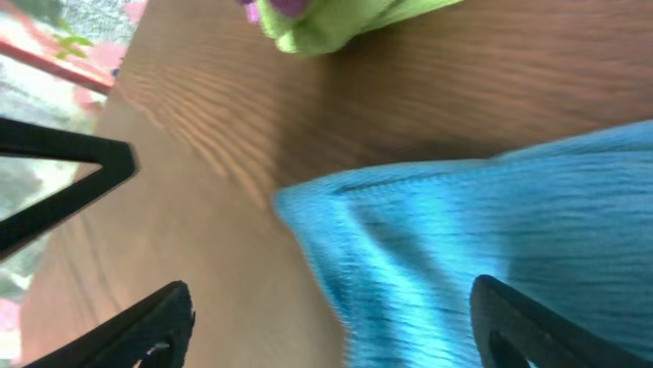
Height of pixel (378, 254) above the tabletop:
0.024 meters
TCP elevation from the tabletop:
0.078 meters
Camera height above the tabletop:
0.156 meters
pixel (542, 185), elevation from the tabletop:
0.015 meters
